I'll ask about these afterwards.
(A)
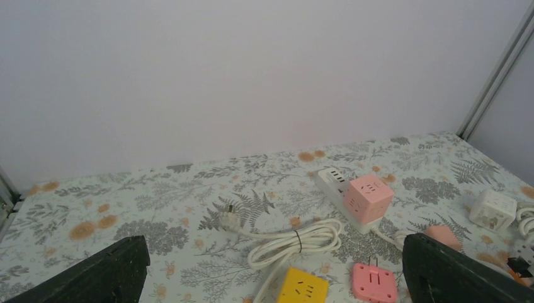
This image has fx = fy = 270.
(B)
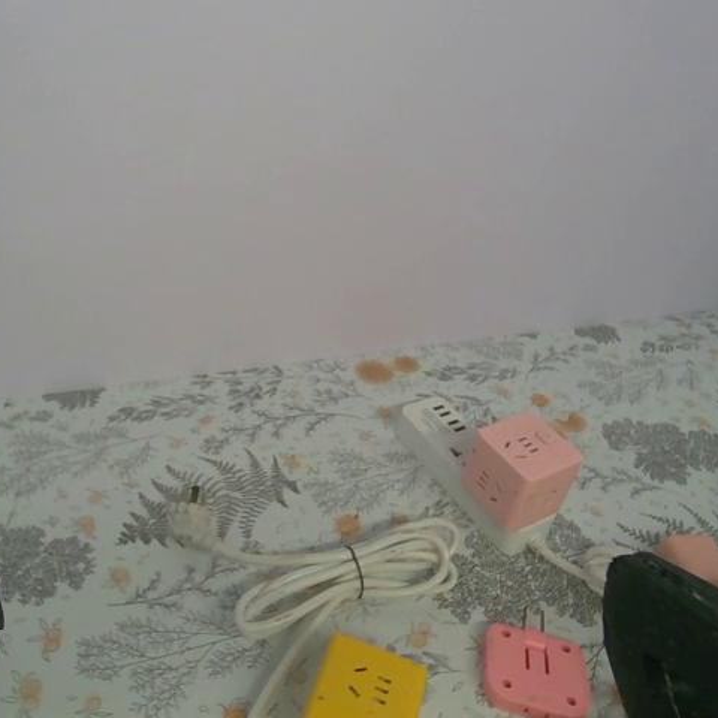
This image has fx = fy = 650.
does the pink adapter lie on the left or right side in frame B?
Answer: Right
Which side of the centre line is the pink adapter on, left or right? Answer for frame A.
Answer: Right
